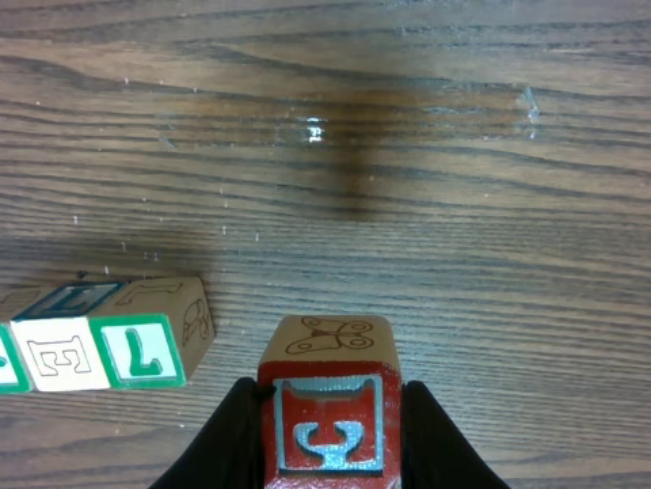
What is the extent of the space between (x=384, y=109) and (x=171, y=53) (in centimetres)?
7.4

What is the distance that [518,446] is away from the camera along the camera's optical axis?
0.623 ft

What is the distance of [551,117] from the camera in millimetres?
143

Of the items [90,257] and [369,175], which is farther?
[90,257]

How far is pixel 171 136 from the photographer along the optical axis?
15.9 cm

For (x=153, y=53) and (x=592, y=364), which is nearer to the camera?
(x=153, y=53)

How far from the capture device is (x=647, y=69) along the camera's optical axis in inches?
5.30

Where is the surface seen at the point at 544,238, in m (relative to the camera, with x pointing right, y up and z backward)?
(0.080, 0.002, -0.157)

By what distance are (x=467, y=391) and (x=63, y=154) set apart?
18.5cm

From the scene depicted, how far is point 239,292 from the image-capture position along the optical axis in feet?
0.585

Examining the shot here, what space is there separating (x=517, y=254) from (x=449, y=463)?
116 mm

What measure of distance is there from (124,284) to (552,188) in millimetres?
166

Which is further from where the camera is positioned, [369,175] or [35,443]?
[35,443]

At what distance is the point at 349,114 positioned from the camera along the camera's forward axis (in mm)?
150

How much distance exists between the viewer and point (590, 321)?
6.53 inches

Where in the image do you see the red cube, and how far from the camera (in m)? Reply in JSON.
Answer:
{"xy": [326, 409], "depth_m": 0.085}

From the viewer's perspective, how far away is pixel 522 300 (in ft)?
0.545

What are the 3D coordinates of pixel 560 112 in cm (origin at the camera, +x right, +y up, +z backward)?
(7.8, 4.4, -14.2)
